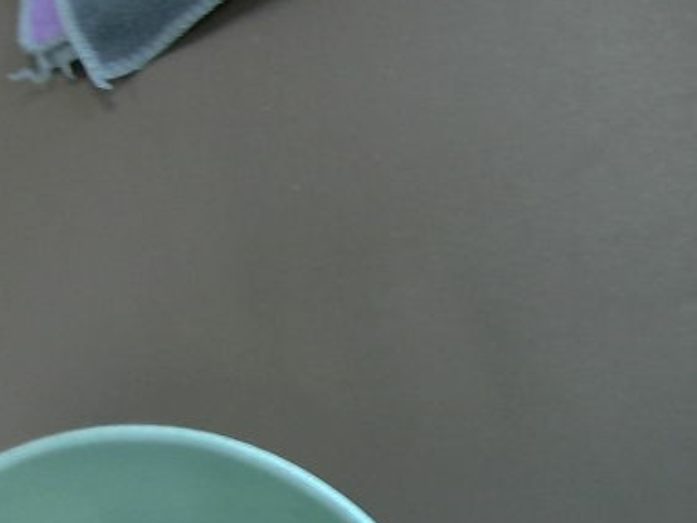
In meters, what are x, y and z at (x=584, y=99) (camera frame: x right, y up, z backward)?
(0.073, 0.050, -0.259)

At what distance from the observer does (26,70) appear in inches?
13.45

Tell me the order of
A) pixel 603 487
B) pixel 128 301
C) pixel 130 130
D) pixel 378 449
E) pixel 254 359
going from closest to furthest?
pixel 603 487, pixel 378 449, pixel 254 359, pixel 128 301, pixel 130 130

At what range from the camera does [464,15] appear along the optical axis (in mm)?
286

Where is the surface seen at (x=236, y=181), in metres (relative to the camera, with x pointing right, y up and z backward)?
(-0.037, 0.027, -0.290)

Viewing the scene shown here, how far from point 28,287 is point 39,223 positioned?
0.079ft

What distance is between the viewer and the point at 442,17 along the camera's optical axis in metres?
0.29

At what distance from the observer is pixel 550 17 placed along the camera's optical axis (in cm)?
27.5

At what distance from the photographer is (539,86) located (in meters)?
0.27

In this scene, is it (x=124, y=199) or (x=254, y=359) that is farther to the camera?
(x=124, y=199)

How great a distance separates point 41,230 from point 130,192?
1.40 inches

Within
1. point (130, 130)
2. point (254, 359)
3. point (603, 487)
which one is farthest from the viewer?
point (130, 130)

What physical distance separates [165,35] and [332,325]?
13.6 centimetres

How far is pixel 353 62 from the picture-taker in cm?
29.3

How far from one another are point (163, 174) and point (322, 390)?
102mm

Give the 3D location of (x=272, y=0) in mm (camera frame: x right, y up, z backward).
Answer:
(-27, 94, -317)

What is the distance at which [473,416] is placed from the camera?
0.23m

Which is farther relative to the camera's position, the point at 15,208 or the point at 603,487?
the point at 15,208

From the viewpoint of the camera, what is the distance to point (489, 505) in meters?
0.22

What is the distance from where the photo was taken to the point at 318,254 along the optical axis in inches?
10.56

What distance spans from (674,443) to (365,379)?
0.09 m

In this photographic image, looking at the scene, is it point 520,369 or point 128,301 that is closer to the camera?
point 520,369

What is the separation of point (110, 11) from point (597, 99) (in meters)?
0.18
